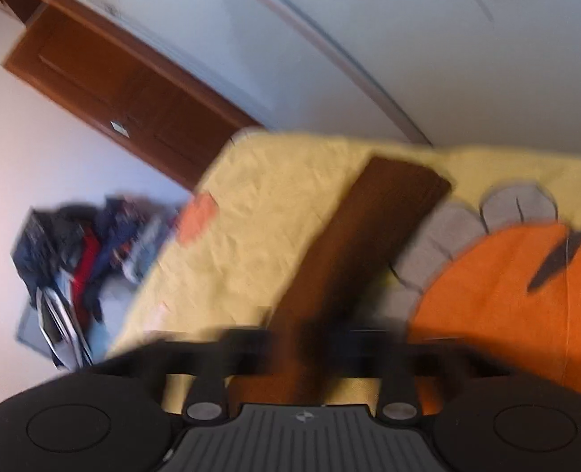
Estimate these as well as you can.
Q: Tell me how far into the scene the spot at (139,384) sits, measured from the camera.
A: 6.3 cm
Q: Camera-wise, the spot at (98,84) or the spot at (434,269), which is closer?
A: the spot at (434,269)
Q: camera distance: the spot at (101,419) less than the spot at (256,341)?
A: yes
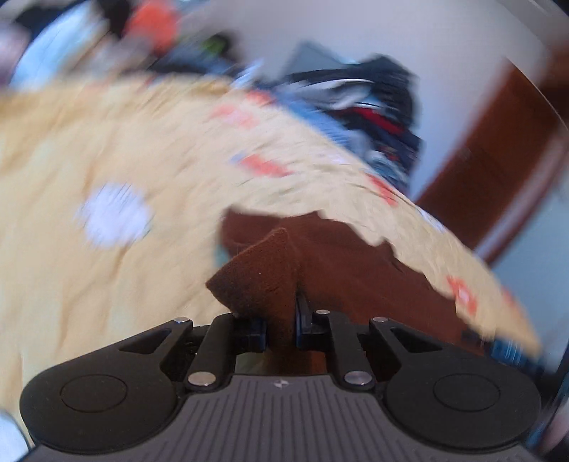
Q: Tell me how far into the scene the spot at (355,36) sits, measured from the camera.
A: 186.7 cm
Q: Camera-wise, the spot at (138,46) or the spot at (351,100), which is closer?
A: the spot at (138,46)
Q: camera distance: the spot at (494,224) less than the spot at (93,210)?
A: no
